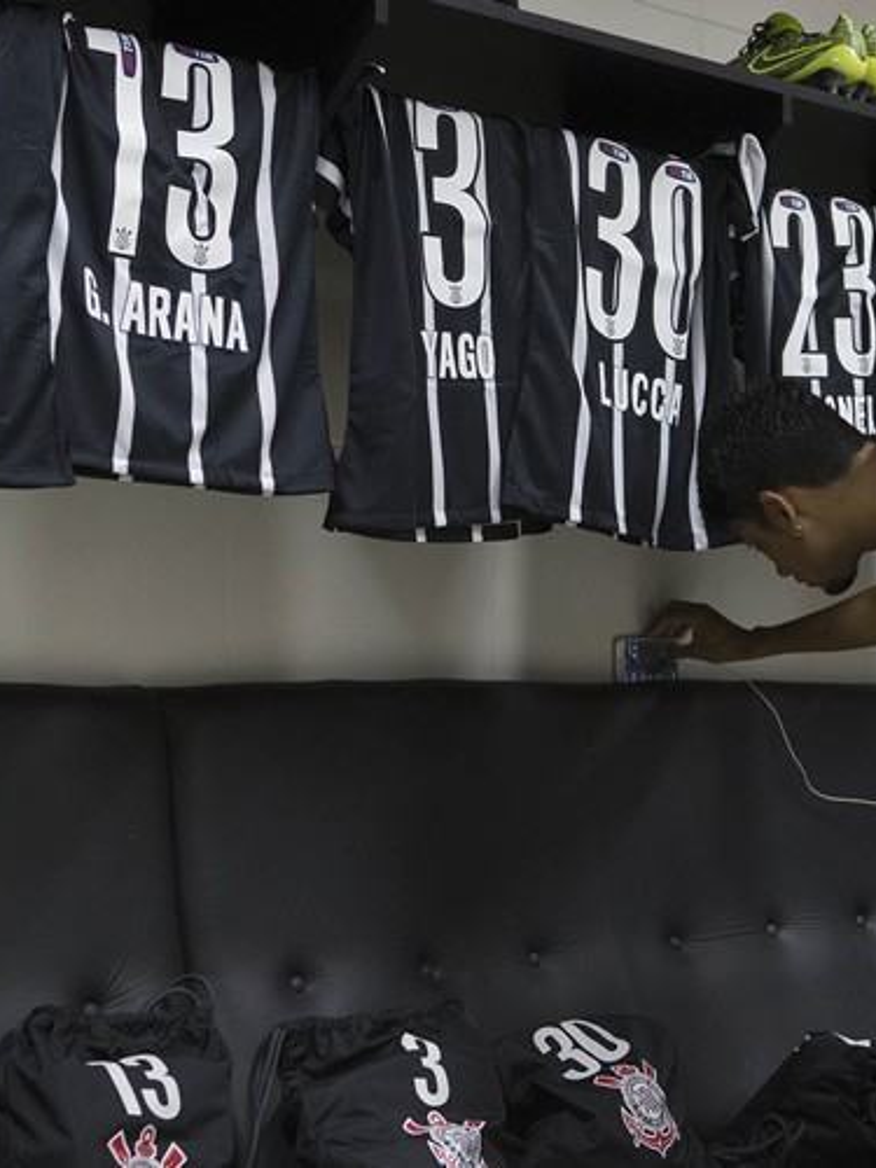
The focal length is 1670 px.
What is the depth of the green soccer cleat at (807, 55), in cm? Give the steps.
Edge pixels: (731, 61), (865, 75)
Real size ~ 23.3 cm
Apparent size = sqrt((865 - 731)**2 + (75 - 61)**2) = 135 px
Distance from the camera = focal length * real size / apparent size = 1670 * 23.3 / 135 = 288.2 cm
